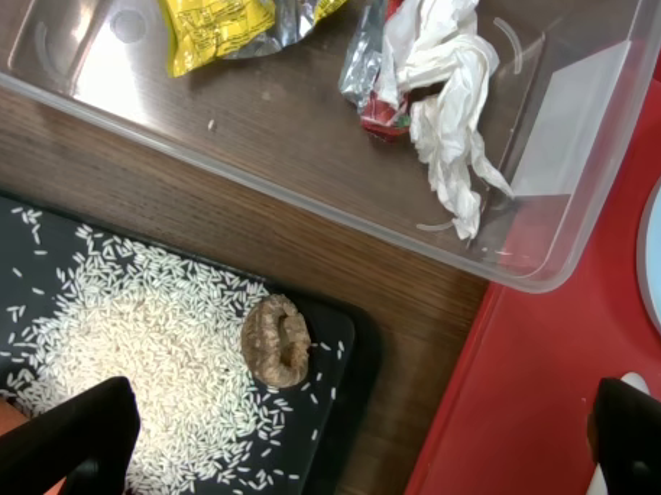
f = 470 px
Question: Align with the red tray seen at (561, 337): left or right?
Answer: Right

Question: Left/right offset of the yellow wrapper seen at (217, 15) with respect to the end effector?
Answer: Left 8.1 centimetres

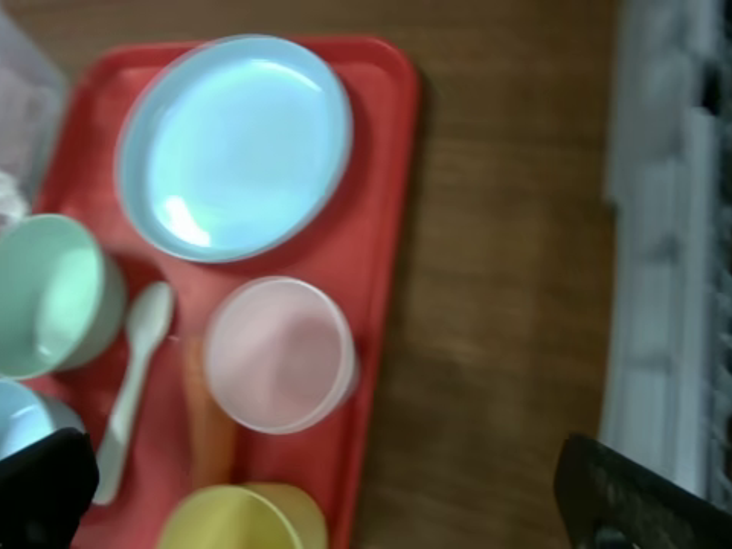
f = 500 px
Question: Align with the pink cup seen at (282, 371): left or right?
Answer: Left

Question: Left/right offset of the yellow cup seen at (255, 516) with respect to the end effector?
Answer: Left 3.8 centimetres

